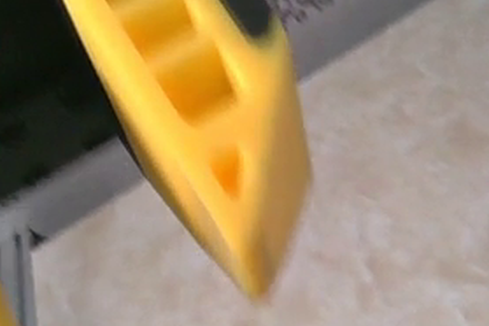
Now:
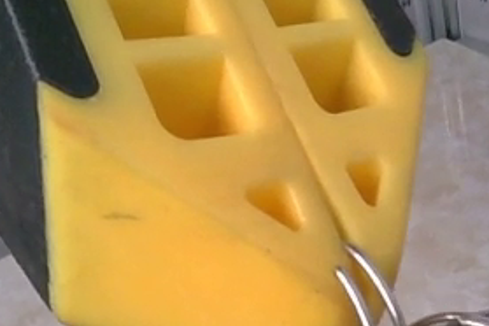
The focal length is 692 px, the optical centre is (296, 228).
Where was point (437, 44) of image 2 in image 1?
out of view
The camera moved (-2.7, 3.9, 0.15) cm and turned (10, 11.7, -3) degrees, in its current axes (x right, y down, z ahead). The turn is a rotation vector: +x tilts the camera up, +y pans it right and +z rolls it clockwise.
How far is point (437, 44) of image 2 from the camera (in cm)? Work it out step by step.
Same point in image 1: out of view, so can't triangulate
Depth by eye ≈ 83.0 cm
